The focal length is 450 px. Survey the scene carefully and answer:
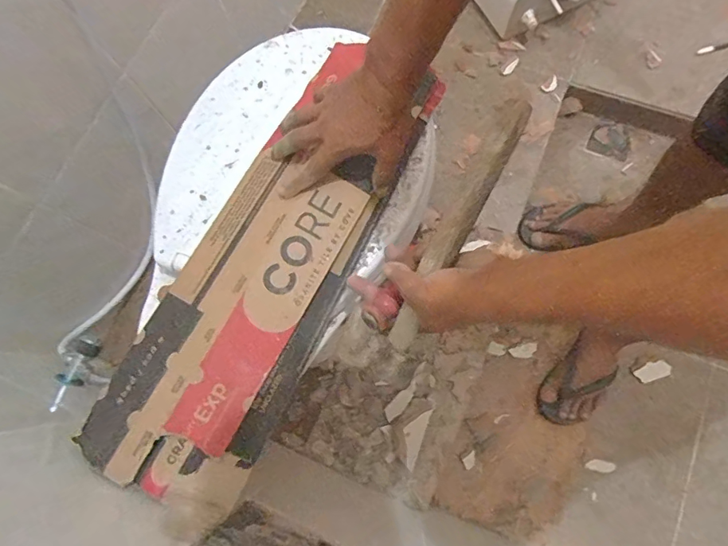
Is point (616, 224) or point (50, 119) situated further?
point (616, 224)

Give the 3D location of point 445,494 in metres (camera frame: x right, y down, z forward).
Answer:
(0.166, 0.451, 0.921)

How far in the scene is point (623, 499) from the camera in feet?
3.054

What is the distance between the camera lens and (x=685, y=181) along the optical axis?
2.928ft

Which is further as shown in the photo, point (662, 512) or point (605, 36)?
point (605, 36)

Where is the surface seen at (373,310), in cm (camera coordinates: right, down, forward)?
(1.0, 3.9, 47.2)

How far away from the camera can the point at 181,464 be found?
48.4 cm

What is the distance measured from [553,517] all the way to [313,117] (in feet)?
2.972

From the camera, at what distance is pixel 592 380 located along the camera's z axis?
940mm

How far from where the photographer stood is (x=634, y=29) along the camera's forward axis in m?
1.095

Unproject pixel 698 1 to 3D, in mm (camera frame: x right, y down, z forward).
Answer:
(814, -663, 1104)

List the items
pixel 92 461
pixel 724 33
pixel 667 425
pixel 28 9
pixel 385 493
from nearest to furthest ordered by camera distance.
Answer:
pixel 92 461
pixel 28 9
pixel 385 493
pixel 667 425
pixel 724 33

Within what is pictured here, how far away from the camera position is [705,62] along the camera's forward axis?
107.7 cm

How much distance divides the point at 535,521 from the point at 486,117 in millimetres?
877

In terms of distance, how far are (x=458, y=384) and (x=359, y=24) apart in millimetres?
999

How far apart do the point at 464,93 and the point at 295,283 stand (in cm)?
75.7

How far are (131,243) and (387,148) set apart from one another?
2.131 feet

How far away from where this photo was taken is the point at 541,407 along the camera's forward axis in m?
0.947

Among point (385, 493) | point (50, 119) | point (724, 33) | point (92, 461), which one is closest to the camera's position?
point (92, 461)

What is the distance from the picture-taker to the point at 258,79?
0.632 m

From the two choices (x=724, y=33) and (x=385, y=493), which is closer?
(x=385, y=493)

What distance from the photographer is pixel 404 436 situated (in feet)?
2.808

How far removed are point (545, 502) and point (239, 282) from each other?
0.804 metres
